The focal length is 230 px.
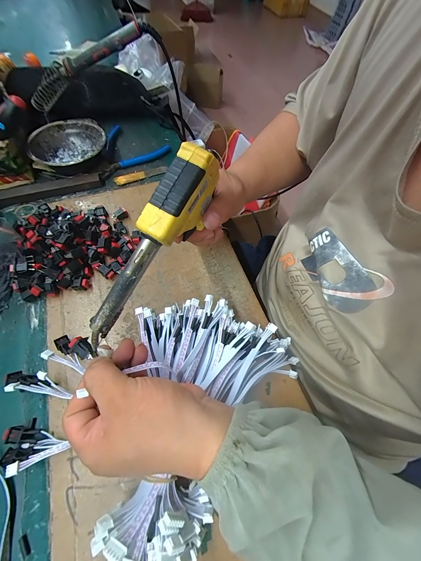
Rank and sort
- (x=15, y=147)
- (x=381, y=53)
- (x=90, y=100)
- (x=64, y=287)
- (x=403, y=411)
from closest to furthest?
(x=381, y=53) → (x=403, y=411) → (x=64, y=287) → (x=15, y=147) → (x=90, y=100)

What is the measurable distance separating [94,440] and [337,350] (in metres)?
0.229

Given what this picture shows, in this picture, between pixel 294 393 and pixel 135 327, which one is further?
pixel 135 327

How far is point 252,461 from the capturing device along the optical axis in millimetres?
150

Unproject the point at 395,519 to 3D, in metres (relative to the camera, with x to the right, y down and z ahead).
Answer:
(0.115, 0.148, 0.144)

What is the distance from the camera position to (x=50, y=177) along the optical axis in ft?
1.338

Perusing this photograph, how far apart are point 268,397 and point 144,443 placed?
15.0 centimetres

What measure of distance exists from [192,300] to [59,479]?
209mm

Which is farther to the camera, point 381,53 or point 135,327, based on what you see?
point 135,327

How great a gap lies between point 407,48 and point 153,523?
40.7 centimetres

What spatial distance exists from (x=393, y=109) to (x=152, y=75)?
1.920 feet

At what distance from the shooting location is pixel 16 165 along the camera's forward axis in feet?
1.213

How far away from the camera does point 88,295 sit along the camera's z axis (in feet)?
0.997

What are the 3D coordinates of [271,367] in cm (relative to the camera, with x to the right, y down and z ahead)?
(6.7, 9.6, 25.6)

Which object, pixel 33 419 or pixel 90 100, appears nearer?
pixel 33 419

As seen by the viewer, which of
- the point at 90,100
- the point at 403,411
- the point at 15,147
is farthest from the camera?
the point at 90,100

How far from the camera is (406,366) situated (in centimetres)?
18.1

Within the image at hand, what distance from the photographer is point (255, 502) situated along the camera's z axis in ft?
0.455

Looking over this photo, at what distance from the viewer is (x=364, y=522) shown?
0.142 m

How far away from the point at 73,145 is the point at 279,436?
1.827 ft

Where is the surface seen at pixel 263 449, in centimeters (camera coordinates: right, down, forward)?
(3.5, 11.2, 15.4)

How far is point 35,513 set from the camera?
207 millimetres

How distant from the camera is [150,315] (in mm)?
271
